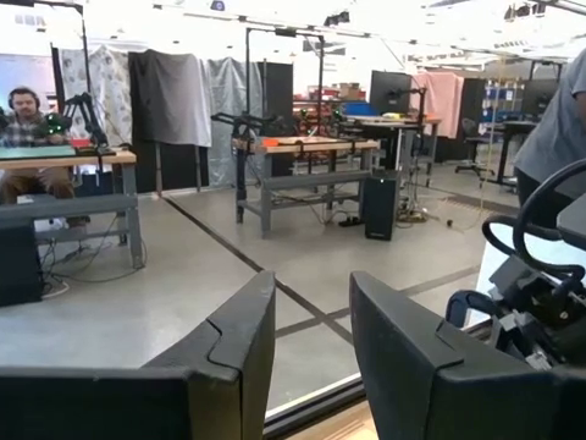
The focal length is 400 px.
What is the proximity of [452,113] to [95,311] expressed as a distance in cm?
450.5

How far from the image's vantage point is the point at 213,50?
15.070 ft

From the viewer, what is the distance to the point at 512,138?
17.611ft

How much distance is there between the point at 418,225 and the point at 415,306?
4.323 meters

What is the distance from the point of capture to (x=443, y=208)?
4816 mm

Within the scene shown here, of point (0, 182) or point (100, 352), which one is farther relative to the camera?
point (0, 182)

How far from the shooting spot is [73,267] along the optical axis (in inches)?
119.50

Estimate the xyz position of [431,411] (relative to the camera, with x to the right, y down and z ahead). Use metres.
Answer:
(0.022, 0.030, 0.062)

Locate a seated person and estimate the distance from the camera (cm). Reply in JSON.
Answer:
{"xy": [26, 136], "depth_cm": 257.8}

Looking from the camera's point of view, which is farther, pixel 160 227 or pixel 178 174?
pixel 178 174

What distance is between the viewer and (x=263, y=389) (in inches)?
3.18

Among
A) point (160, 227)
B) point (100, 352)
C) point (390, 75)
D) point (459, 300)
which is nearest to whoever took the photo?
point (459, 300)

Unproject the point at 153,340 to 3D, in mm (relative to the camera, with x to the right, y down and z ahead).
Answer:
(-768, 660, 2133)

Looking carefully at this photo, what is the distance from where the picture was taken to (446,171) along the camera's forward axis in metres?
6.217

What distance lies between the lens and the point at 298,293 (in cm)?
269.4

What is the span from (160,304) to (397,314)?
2.638 meters

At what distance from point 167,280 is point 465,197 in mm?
4062

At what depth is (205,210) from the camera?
4.588 meters
